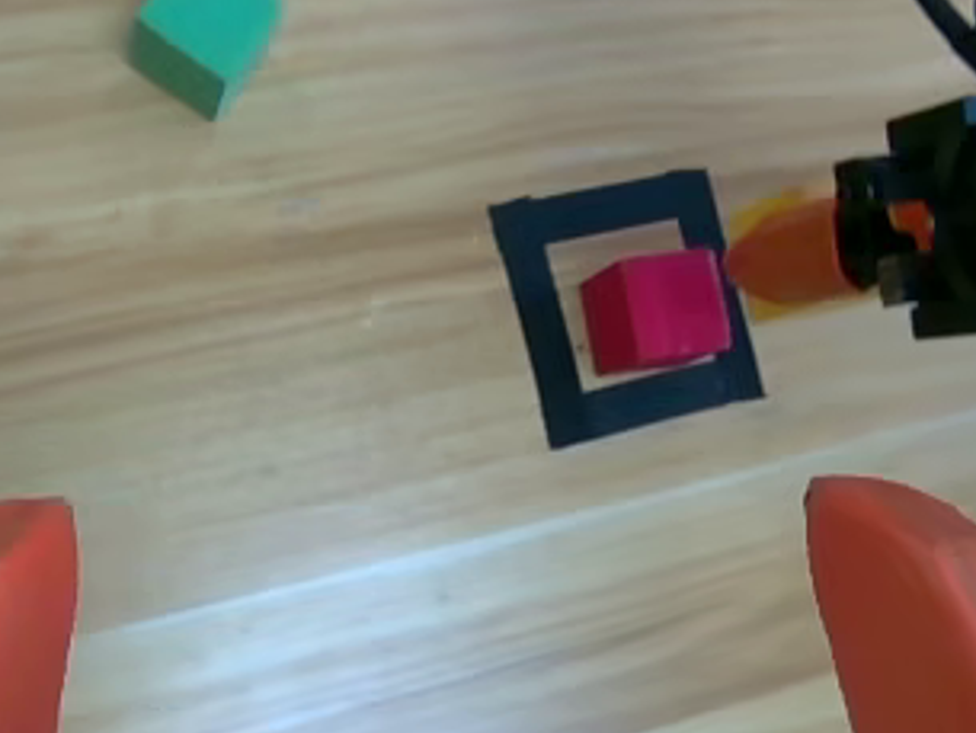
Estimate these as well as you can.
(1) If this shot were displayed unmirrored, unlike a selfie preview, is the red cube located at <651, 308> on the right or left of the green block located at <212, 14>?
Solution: right
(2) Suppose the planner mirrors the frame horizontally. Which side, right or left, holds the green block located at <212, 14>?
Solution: right
